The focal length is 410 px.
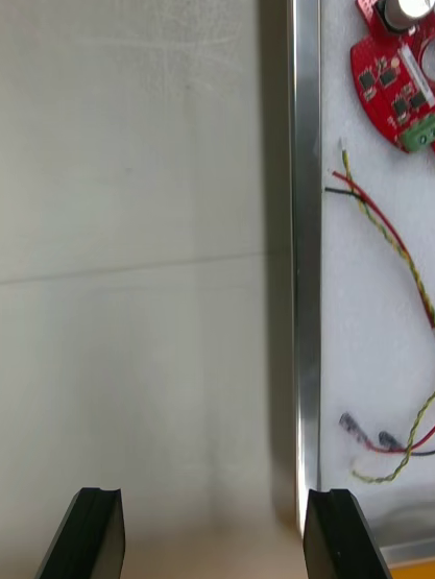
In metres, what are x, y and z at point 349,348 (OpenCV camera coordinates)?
(0.071, 0.032, 0.219)

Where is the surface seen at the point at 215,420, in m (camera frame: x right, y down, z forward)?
(-0.001, 0.070, 0.218)

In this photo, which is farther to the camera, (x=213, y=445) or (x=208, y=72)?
(x=213, y=445)

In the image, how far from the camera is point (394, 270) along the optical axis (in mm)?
211

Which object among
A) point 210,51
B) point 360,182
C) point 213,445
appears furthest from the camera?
point 213,445

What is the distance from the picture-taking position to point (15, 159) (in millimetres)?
172

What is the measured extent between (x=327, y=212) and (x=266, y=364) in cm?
8.2

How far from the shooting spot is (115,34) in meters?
0.17

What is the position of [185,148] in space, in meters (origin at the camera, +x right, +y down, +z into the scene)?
(-0.014, -0.062, 0.182)

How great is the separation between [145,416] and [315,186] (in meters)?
0.14

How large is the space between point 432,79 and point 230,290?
0.438 ft

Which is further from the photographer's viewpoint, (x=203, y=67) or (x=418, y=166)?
(x=418, y=166)

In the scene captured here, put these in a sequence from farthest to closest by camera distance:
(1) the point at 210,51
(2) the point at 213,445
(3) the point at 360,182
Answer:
(2) the point at 213,445, (3) the point at 360,182, (1) the point at 210,51

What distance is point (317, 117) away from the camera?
185 millimetres

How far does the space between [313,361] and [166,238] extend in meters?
0.10

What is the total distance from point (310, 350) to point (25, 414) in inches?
5.74

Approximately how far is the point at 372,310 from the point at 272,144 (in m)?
0.10

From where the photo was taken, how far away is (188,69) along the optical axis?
17.4 centimetres

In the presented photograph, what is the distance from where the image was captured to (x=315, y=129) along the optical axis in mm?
186

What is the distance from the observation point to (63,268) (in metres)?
0.19

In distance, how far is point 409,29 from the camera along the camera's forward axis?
181 millimetres

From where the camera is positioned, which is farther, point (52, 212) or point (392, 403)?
point (392, 403)

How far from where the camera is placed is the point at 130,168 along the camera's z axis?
7.04 inches
